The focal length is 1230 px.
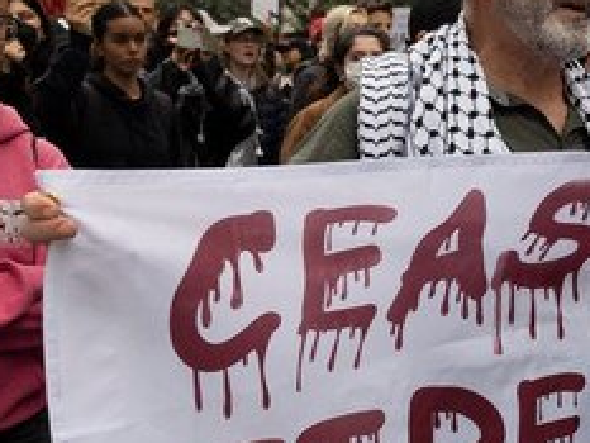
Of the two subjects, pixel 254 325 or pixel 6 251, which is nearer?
pixel 254 325

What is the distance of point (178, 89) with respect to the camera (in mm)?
6977

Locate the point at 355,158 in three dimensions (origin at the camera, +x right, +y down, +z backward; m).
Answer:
(0.12, -0.12, -2.38)

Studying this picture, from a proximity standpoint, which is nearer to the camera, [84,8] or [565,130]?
[565,130]

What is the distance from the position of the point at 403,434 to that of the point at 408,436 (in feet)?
0.04

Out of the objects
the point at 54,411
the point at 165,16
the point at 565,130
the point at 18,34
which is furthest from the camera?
the point at 165,16

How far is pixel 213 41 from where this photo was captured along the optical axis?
762 centimetres

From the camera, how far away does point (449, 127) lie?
7.69 ft

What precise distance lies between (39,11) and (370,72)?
2.58 meters

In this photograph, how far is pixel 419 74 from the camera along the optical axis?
7.84ft

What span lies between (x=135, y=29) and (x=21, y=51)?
0.69 metres

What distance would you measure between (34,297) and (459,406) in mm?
934

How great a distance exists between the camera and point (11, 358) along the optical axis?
108 inches

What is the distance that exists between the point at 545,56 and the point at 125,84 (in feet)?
10.7

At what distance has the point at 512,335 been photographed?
234cm

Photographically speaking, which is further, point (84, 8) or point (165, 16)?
point (165, 16)

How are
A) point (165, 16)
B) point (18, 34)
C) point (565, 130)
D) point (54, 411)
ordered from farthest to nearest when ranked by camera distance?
point (165, 16) > point (18, 34) > point (565, 130) > point (54, 411)

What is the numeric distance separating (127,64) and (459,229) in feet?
10.7

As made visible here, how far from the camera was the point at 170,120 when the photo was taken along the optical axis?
5650 millimetres

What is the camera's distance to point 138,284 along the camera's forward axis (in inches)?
86.4

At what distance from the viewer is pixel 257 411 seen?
220cm

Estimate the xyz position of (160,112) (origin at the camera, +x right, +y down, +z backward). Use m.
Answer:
(-0.58, -0.48, -5.55)

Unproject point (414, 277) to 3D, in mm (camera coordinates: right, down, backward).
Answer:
(221, 104, -2281)
